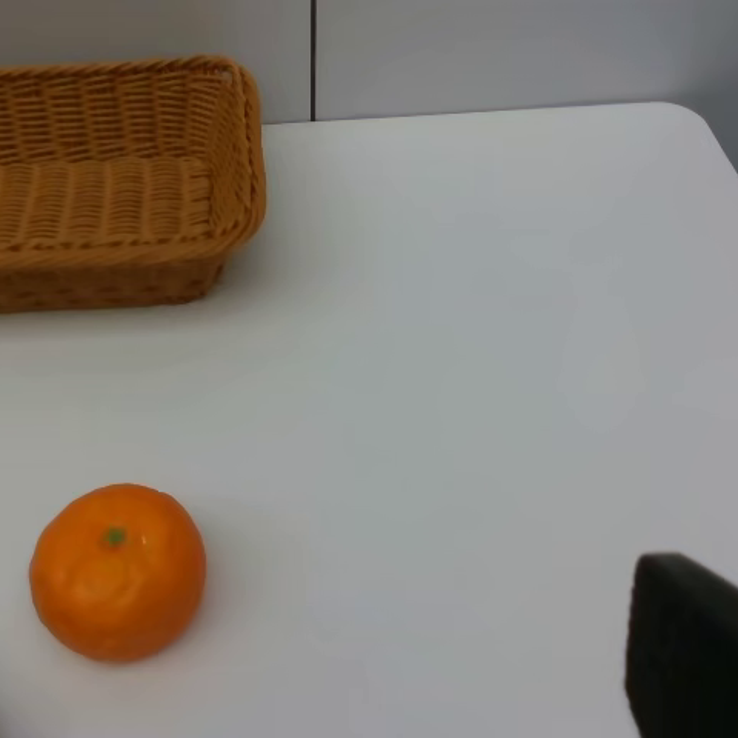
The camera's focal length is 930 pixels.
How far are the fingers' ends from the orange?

My estimate: 26.2cm.

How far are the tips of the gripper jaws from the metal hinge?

This image doesn't seem to have a metal hinge in it.

